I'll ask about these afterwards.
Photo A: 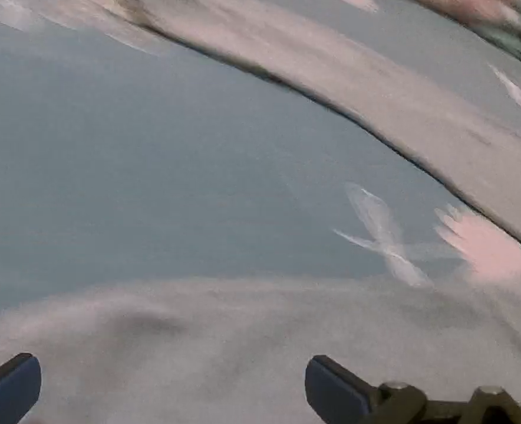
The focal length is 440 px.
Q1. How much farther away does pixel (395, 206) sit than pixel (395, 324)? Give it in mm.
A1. 80 mm

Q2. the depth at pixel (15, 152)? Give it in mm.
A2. 245 mm

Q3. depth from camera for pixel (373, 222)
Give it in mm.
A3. 317 mm

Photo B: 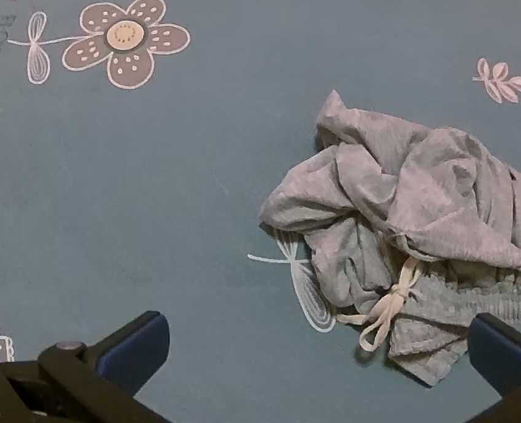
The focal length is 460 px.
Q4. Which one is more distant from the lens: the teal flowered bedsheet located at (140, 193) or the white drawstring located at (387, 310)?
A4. the teal flowered bedsheet

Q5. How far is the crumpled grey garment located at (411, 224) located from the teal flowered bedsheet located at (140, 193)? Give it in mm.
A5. 283 mm

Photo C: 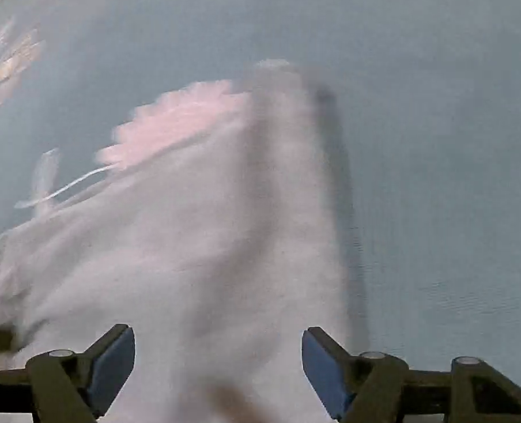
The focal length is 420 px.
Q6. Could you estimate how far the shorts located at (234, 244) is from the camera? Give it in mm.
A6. 226 mm

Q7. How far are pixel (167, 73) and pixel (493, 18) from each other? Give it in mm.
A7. 270 mm

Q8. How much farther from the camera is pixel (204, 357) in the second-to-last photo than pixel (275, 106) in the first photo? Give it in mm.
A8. 56 mm

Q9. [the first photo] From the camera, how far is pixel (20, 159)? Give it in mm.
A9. 243 mm

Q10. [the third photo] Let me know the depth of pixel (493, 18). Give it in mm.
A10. 237 mm

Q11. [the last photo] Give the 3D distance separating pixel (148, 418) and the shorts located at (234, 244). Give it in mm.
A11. 105 mm

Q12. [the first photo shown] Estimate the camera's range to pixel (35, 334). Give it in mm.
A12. 179 mm

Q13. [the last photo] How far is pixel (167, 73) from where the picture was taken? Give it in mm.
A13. 360 mm

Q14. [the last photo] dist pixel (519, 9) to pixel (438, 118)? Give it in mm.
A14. 116 mm

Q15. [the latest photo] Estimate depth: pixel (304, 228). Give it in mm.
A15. 222 mm

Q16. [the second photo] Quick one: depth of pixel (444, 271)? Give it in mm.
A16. 375 mm

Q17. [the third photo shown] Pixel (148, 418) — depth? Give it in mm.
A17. 200 mm

